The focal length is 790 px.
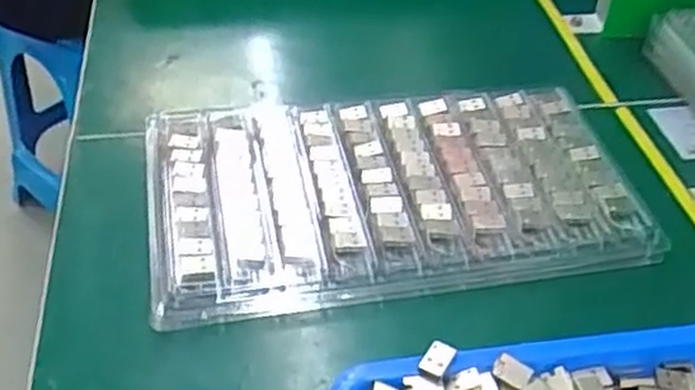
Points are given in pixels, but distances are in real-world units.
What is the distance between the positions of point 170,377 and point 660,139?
0.383 meters

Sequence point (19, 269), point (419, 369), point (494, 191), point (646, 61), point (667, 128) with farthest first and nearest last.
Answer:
point (19, 269) > point (646, 61) > point (667, 128) > point (494, 191) > point (419, 369)

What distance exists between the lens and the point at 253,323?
0.430 meters

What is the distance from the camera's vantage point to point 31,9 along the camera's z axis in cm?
114.1

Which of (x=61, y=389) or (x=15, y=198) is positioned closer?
(x=61, y=389)

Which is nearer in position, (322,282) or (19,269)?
(322,282)

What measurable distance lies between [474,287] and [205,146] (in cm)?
18.8

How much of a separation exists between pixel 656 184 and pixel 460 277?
6.62 inches

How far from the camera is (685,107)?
582mm

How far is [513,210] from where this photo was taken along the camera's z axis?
18.56 inches

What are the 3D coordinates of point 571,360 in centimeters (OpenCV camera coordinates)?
(11.0, 8.1, 38.2)

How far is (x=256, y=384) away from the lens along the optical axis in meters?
0.396

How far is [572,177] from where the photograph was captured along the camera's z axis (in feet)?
1.608

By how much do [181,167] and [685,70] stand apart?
0.391m

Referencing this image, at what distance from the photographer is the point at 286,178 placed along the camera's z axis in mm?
483

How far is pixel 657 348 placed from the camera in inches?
15.34

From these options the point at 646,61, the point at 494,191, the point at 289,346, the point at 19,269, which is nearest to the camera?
the point at 289,346

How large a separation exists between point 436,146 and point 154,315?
0.210 meters

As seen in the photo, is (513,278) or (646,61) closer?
(513,278)

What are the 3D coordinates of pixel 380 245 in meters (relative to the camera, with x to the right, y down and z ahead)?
(0.019, 0.029, 0.449)

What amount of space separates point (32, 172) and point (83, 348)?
47.69 inches

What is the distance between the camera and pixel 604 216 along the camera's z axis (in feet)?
1.532

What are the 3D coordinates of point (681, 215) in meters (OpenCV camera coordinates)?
(0.211, 0.013, 0.486)
